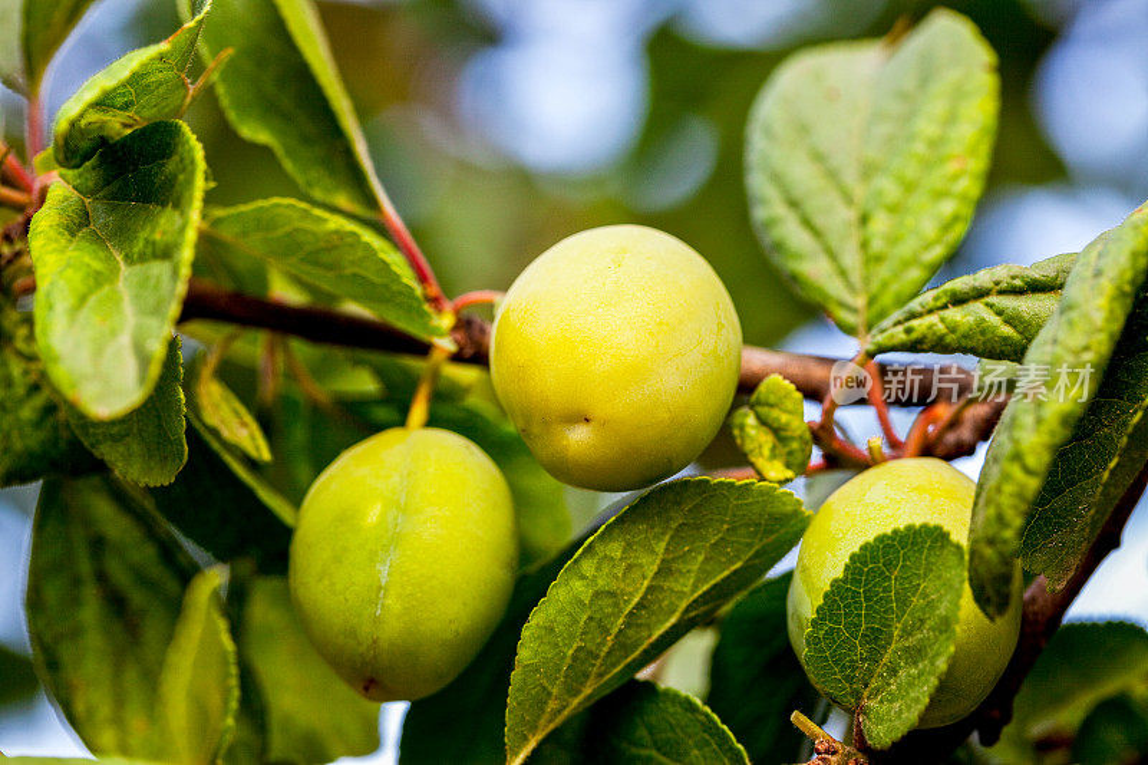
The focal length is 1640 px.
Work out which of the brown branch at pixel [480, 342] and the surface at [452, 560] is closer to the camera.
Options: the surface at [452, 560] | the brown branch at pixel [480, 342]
the surface at [452, 560]

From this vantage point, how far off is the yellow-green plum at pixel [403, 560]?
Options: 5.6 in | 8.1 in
8.1 in

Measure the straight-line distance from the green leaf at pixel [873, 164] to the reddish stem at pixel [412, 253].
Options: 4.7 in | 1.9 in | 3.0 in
3.0 in

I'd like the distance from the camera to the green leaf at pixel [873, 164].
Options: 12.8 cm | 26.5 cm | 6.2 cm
26.5 cm

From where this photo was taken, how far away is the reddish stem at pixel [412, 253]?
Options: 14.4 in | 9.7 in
9.7 in

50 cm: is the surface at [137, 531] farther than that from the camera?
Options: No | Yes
No

